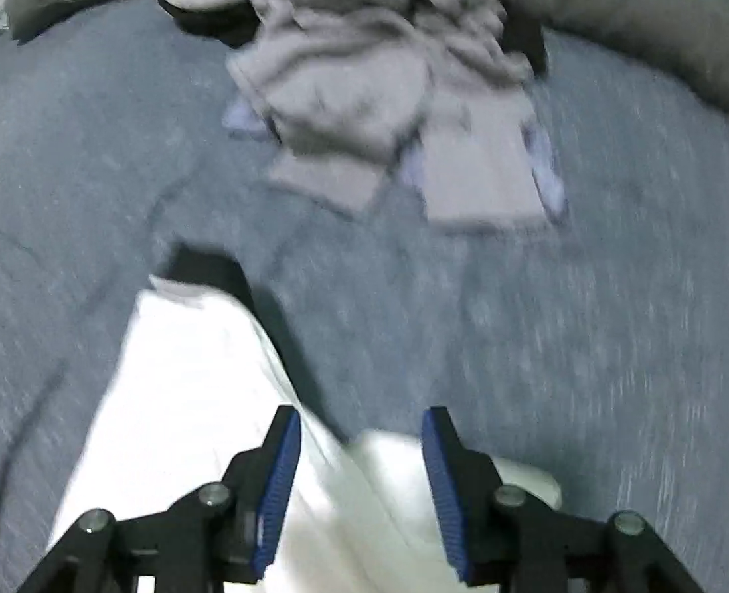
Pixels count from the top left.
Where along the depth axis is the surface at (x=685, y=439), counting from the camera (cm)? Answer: 17.6 centimetres
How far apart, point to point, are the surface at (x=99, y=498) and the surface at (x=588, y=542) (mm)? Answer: 196 millimetres
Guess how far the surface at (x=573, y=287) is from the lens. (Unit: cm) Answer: 22.5 centimetres
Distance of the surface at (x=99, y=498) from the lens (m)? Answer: 0.146 metres
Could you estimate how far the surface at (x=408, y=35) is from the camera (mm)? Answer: 257 millimetres
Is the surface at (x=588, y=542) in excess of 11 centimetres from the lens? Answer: no
